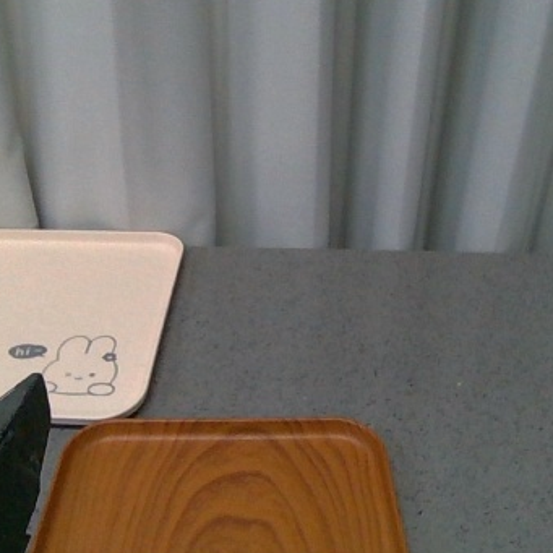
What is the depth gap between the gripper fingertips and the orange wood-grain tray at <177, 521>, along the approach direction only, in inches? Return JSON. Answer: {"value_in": 7.2}
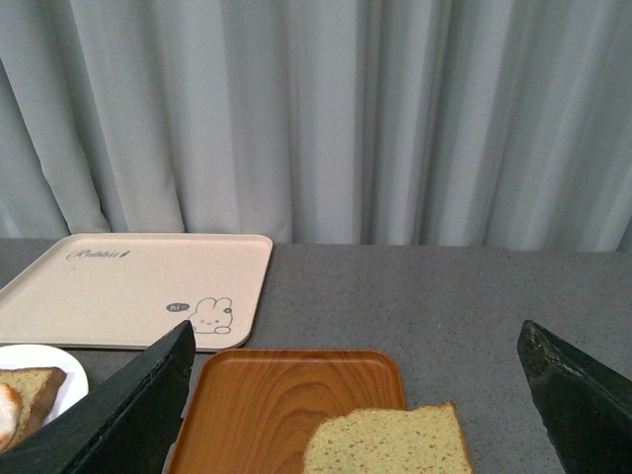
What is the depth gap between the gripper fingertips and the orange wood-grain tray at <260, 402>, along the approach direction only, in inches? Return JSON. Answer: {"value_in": 7.6}
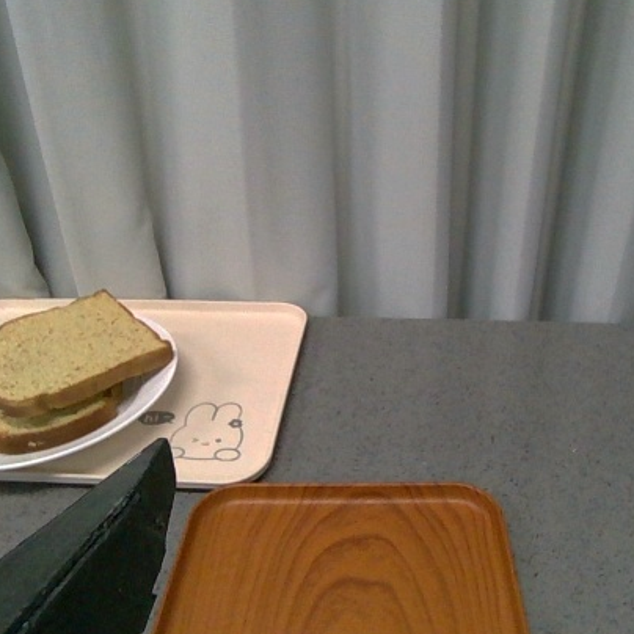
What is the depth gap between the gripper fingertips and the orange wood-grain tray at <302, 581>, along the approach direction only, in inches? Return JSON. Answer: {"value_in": 7.2}
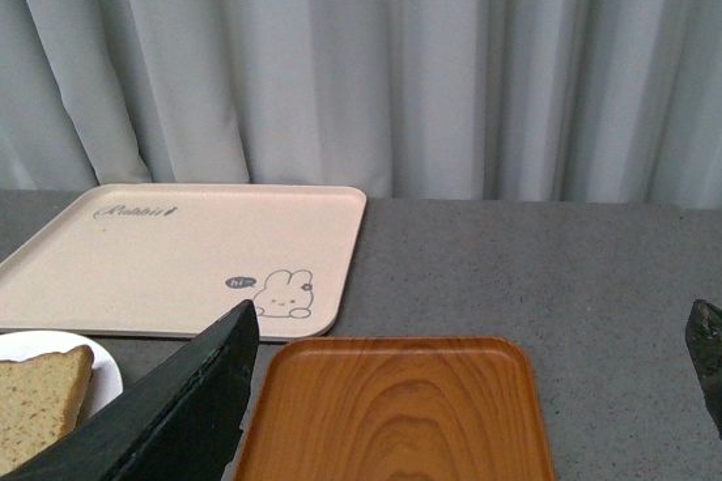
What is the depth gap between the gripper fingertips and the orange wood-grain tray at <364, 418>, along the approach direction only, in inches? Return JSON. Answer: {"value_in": 7.2}
